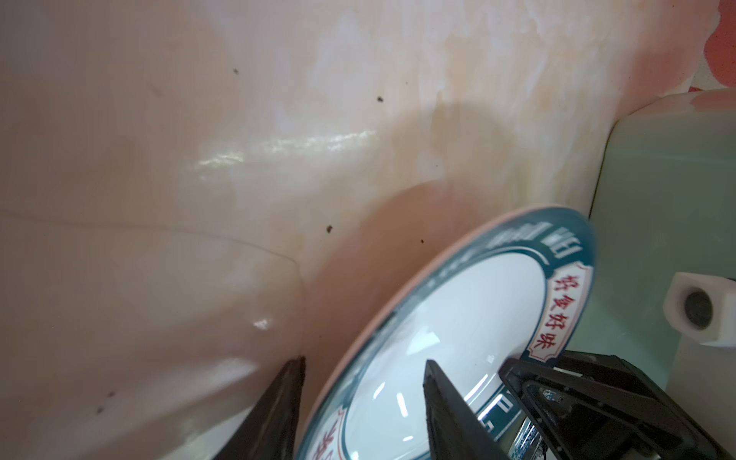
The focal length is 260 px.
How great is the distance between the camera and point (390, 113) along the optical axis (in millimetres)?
91

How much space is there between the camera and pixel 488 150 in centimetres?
13.2

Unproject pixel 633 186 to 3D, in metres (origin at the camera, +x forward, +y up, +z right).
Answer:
(0.236, 0.033, 0.248)

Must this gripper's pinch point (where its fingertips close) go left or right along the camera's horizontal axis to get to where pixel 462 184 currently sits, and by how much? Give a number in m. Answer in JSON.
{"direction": "right", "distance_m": 0.049}

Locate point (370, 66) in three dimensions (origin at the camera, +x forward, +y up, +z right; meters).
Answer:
(0.082, 0.047, 0.002)

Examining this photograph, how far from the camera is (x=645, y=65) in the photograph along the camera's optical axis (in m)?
0.250

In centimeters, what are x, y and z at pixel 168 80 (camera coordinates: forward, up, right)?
(5.6, 3.0, -4.2)

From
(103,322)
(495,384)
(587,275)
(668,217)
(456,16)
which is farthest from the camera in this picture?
(668,217)

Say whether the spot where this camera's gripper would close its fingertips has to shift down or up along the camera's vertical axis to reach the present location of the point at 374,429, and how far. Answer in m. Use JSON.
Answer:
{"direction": "down", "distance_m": 0.046}

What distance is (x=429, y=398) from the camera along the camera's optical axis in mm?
87

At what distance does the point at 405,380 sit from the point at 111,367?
11.5cm

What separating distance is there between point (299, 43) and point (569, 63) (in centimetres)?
17.6

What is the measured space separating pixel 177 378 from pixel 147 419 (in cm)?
1.2

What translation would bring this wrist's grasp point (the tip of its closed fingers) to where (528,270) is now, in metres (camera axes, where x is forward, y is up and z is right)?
(0.052, 0.026, 0.095)

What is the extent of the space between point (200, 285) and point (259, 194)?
0.028m

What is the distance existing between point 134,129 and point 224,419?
8.5cm

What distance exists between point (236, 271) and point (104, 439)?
0.166 feet

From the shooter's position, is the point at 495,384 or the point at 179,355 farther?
the point at 495,384

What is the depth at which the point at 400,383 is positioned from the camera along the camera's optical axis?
0.426ft

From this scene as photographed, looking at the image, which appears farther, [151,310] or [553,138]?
[553,138]

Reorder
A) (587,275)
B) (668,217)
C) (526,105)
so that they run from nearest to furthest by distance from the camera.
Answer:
(526,105), (587,275), (668,217)

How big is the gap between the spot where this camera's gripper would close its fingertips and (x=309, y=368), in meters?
0.022

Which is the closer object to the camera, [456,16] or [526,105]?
[456,16]

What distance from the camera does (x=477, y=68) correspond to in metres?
0.111

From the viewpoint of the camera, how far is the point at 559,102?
16.5 centimetres

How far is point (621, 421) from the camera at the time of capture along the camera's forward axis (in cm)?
15.0

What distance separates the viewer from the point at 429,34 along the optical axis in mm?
92
